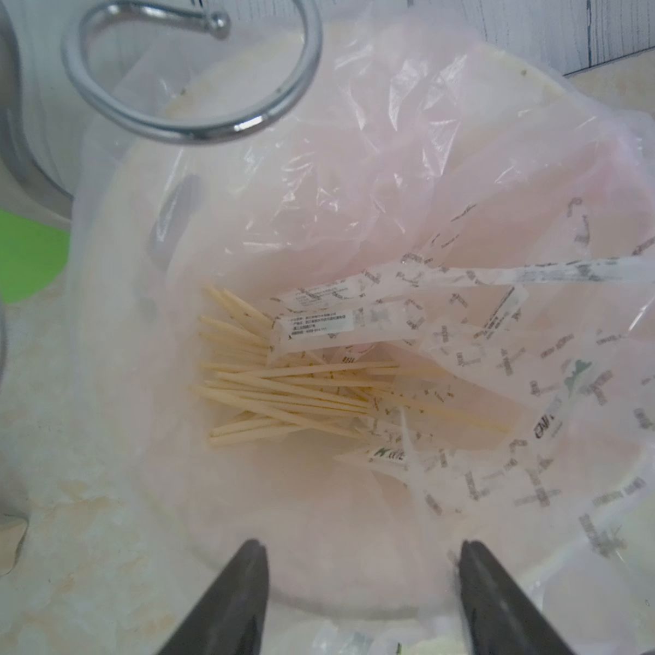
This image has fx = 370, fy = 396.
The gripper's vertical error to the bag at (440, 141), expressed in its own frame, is 91 mm up.
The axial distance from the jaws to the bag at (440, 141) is 125 mm.
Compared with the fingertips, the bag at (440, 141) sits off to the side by 40 mm right.
